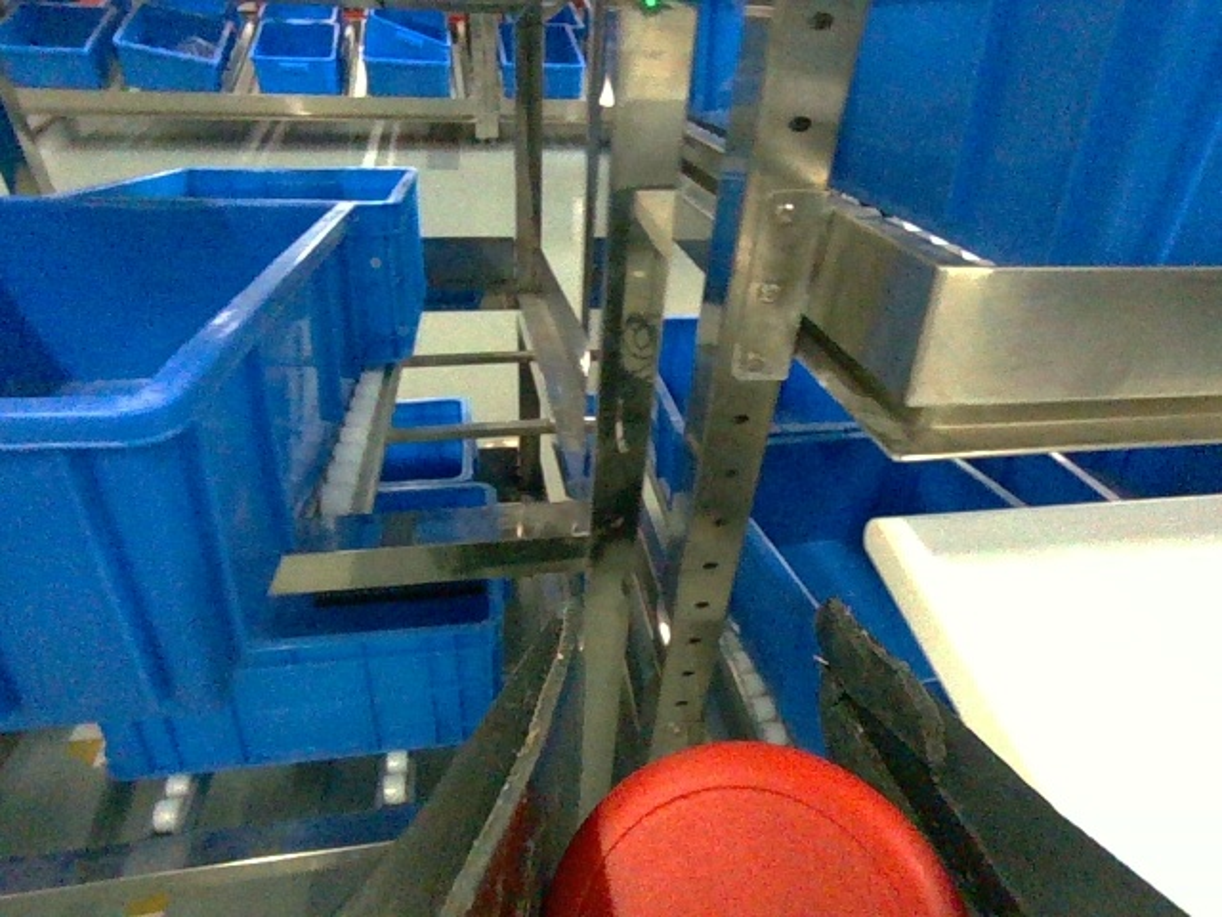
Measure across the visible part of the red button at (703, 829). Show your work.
Actual size ~ 3.1 cm
Endpoints: (581, 829), (917, 829)
Size in pixels = 917 - 581 = 336 px
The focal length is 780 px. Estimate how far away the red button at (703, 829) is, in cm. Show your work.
Distance = focal length * actual size / size in pixels = 780 * 3.1 / 336 = 7.2 cm
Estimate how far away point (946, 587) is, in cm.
45.8
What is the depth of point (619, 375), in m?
0.55
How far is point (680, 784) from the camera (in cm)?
7.0
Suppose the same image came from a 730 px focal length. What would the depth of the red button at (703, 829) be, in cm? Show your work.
Distance = focal length * actual size / size in pixels = 730 * 3.1 / 336 = 6.7 cm
